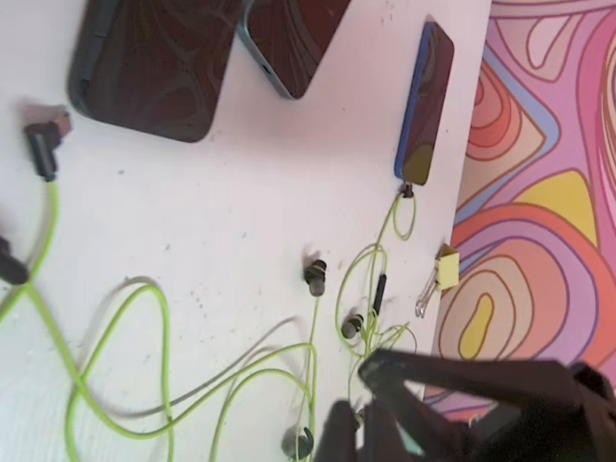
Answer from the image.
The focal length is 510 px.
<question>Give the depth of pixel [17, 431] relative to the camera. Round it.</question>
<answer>Pixel [17, 431] appears at a camera distance of 22 centimetres.</answer>
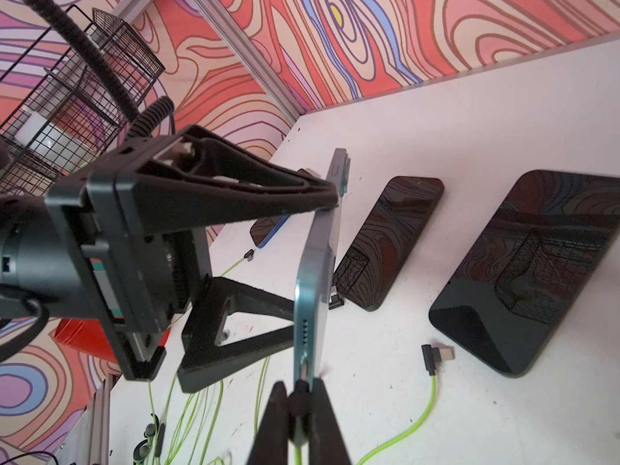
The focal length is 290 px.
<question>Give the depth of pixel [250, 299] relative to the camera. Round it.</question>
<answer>Pixel [250, 299] appears at a camera distance of 19 centimetres.</answer>
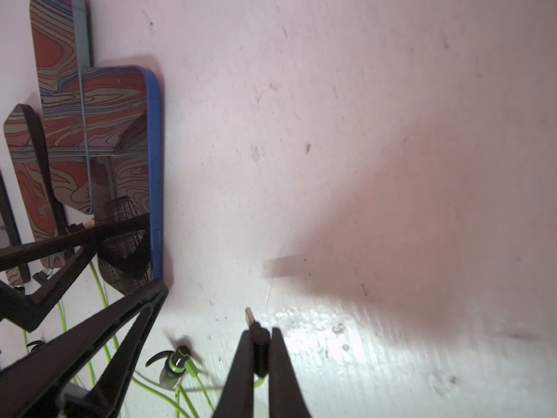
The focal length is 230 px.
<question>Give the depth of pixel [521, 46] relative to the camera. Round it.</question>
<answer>Pixel [521, 46] appears at a camera distance of 7 centimetres.</answer>
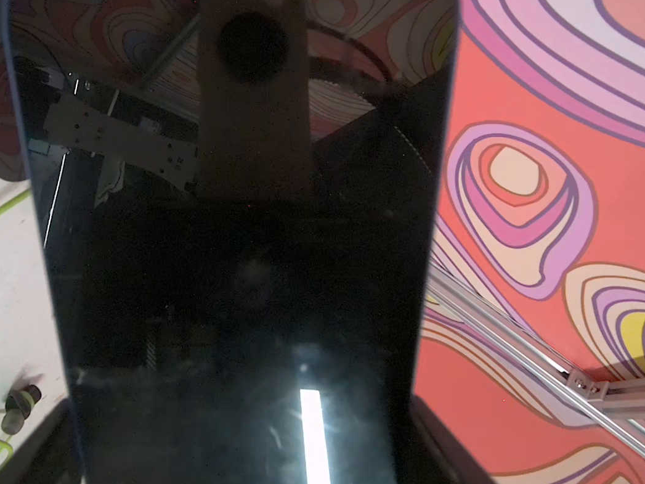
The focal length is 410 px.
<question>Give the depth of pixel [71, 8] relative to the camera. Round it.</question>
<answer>Pixel [71, 8] appears at a camera distance of 6 centimetres.</answer>
